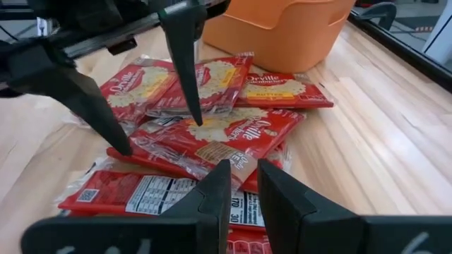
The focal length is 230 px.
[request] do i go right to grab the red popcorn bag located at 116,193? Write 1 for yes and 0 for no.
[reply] 0
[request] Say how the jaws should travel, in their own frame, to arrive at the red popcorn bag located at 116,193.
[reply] The hand-frame displacement from the fingertips to the red popcorn bag located at 116,193 is 93 mm to the left, 52 mm down and 49 mm forward.
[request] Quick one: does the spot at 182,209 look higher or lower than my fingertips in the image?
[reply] In the image, the spot at 182,209 appears lower than the fingertips.
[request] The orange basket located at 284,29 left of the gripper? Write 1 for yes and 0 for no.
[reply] 0
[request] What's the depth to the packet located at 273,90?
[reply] The packet located at 273,90 sits 317 mm from the camera.
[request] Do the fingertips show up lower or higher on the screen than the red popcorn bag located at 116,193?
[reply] The fingertips are higher in the photo.
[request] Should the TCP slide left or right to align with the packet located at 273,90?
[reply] The lateral correction needed for the packet located at 273,90 is to the right.
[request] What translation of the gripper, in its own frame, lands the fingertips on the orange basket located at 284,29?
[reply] The fingertips will meet the orange basket located at 284,29 after a gripper-frame move of 75 mm to the right, 74 mm up and 260 mm forward.
